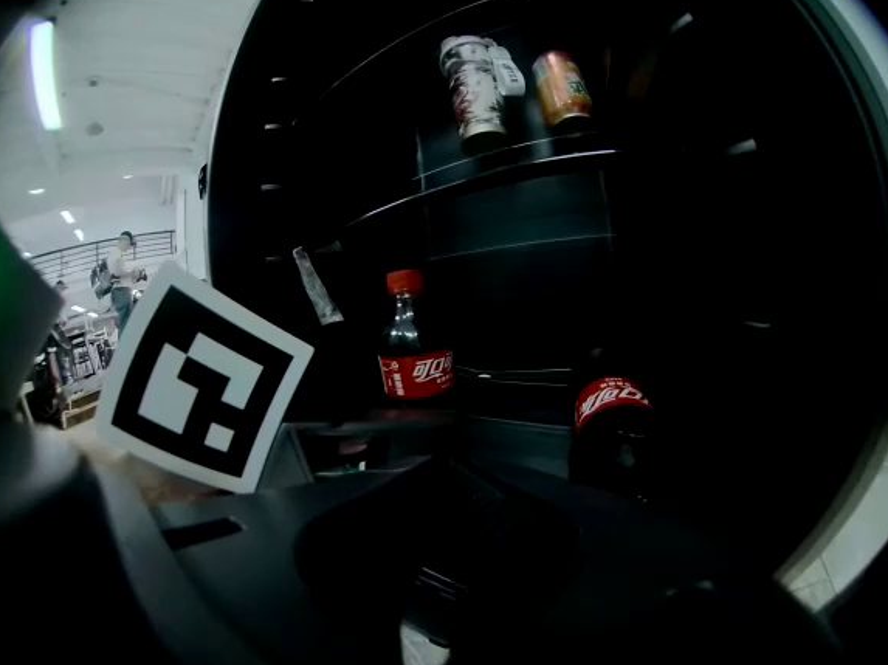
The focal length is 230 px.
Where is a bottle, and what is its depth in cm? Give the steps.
Pixel: (416, 360)
Endpoints: (416, 270), (416, 399)
Size in pixels = 399 − 270 = 129 px
True size ≈ 9.6 cm
Depth = focal length × true size ÷ size in pixels = 230 × 9.6 ÷ 129 = 17.1 cm
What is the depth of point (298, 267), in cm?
19.3
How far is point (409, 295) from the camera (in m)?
0.172
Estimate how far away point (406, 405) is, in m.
0.172
